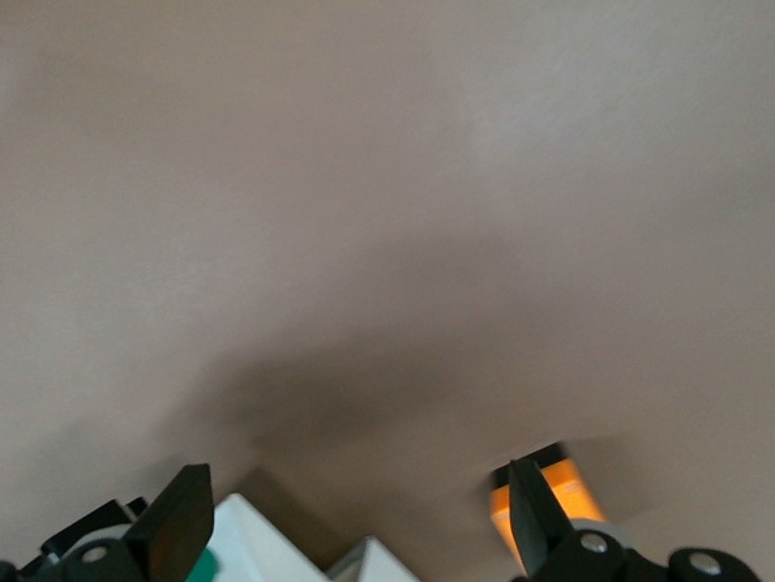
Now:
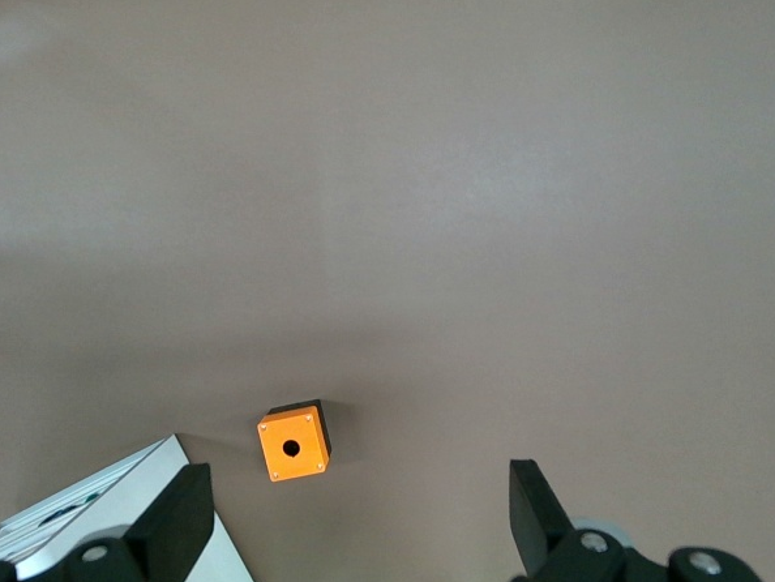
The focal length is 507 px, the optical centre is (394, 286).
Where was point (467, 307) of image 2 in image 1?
[772, 236]
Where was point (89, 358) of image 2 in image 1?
[230, 467]
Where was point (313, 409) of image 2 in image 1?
[566, 464]
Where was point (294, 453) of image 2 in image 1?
hidden
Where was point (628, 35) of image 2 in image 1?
out of view
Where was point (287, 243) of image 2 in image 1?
[444, 231]
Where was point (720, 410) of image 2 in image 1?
out of view
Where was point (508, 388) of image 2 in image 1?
out of view
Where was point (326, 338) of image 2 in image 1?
[547, 353]
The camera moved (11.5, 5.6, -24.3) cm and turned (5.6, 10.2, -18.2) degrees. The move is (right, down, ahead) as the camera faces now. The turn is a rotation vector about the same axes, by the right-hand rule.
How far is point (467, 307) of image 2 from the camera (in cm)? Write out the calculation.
In image 1: (772, 236)
Lens distortion: small
Without the rotation = (772, 236) rotated by (-5.6, -10.2, 18.2) degrees = (639, 383)
Disparity in x = 639 - 467 = 172 px
Pixels from centre = 639 - 394 = 245 px
Depth = (focal length * move right - pixels from centre * move ahead) / disparity = (507 * 11.5 - 245 * (-24.3)) / 172 = (5830.5 - (-5953.5)) / 172 = 11784 / 172 = 68.5 cm
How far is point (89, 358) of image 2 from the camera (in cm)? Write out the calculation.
In image 1: (230, 467)
Lens distortion: small
Without the rotation = (230, 467) rotated by (-5.6, -10.2, 18.2) degrees = (51, 459)
Disparity in y = 459 - 358 = 101 px
Pixels from centre = 459 - 286 = 173 px
Depth = (focal length * move down - pixels from centre * move ahead) / disparity = (507 * 5.6 - 173 * (-24.3)) / 101 = (2839.2 - (-4203.9)) / 101 = 7043.1 / 101 = 69.7 cm
